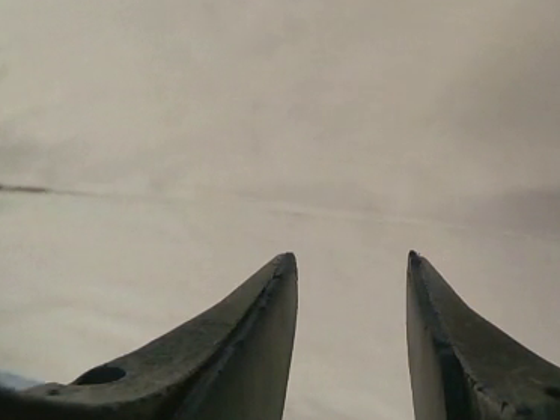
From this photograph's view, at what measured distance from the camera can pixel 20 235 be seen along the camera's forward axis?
0.345 meters

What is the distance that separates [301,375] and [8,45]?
0.210 m

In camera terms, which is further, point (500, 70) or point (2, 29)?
point (2, 29)

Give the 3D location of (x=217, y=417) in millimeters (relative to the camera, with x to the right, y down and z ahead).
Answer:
(-8, 28, 81)

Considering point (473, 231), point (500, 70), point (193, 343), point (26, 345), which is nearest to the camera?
point (193, 343)

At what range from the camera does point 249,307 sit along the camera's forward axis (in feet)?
0.360

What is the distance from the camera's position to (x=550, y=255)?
0.622 ft

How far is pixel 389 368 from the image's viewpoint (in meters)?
0.240

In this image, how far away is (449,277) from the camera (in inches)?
8.37

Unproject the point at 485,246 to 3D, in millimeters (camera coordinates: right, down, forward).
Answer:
(72, 13, 201)

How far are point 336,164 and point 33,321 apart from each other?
0.229 metres

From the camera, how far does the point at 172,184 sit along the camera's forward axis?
0.273m

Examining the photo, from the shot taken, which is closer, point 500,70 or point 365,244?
point 500,70

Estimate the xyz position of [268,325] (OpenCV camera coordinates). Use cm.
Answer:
(-0.2, 2.2, 11.5)

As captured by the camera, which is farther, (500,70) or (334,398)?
(334,398)

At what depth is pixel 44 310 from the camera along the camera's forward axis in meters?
0.356

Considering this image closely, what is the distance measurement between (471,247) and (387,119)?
55 mm

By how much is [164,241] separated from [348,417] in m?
0.116

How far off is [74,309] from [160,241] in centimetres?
8.6

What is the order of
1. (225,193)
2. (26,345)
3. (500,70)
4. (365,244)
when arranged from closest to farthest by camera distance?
(500,70) < (365,244) < (225,193) < (26,345)

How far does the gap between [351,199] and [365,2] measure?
7.2cm

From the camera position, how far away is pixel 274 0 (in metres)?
0.217

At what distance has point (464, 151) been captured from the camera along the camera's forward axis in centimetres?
19.5
